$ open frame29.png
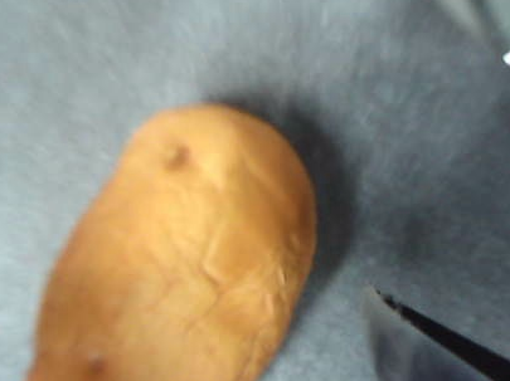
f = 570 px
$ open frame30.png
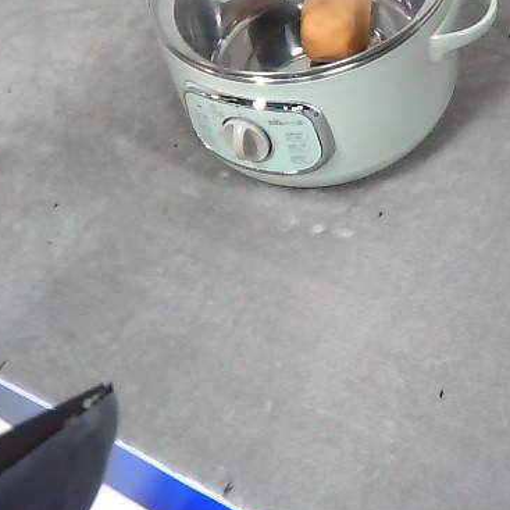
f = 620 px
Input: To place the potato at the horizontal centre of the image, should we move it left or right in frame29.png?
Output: Right.
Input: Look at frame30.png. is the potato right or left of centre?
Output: Right.
